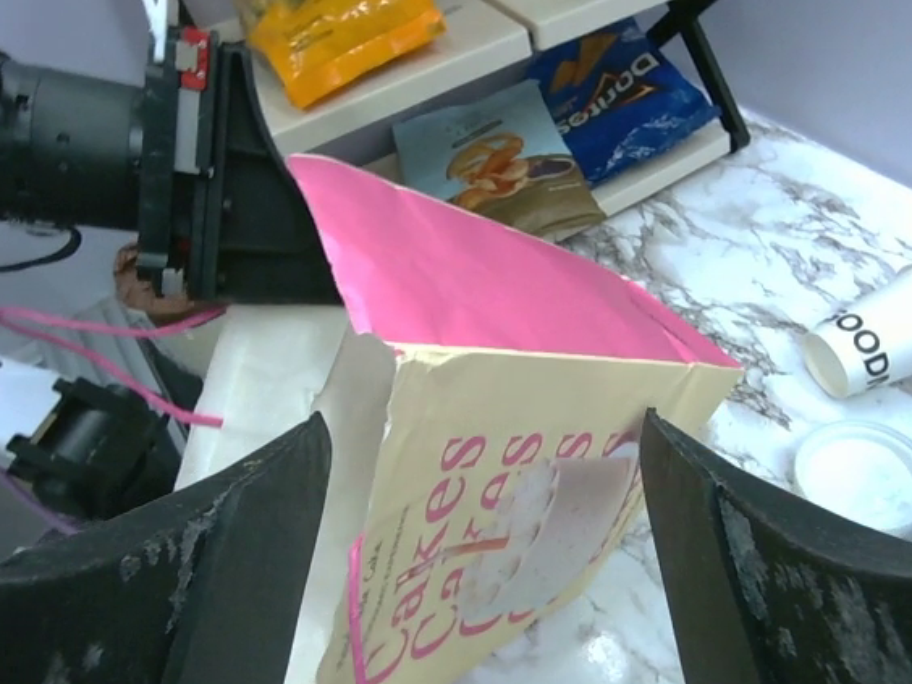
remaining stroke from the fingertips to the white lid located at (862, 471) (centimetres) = 15
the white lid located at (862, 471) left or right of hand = right
